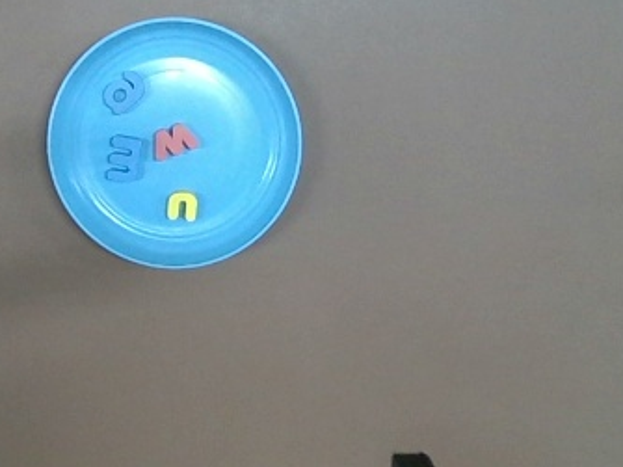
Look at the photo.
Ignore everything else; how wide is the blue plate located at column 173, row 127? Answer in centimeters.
19.7
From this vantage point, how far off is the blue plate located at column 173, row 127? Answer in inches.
22.6
